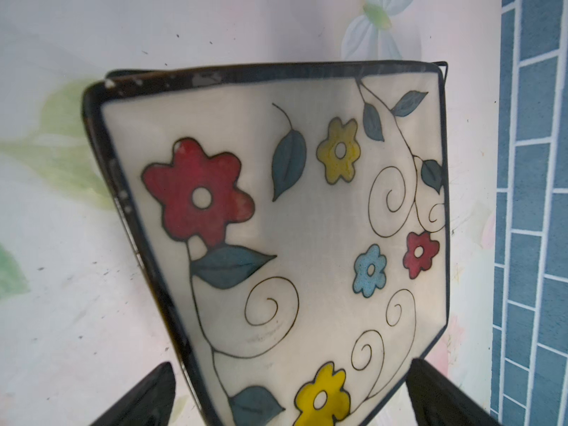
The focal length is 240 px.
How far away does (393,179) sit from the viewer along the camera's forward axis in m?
0.17

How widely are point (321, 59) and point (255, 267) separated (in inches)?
5.48

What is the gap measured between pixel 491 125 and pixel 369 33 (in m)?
0.23

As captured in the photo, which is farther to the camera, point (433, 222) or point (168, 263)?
point (433, 222)

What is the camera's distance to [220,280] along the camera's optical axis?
0.10 meters

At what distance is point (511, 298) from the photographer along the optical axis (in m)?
0.38

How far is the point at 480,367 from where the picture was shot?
0.39 m

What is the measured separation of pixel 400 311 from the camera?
184 mm

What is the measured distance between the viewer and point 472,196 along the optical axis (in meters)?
0.30

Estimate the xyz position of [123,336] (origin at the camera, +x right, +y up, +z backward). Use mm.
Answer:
(-83, -60, -121)

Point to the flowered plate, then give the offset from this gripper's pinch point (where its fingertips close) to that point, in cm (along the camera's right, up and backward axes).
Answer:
(310, 221), offset (1.3, 5.3, -4.4)

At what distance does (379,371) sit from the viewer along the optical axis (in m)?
0.17

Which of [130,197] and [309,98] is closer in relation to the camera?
[130,197]

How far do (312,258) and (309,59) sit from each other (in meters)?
0.12

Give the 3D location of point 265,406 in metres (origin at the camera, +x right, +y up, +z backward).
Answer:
(-0.010, -0.096, -0.119)

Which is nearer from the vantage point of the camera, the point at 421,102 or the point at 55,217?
the point at 55,217

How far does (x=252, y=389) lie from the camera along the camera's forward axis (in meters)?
0.11
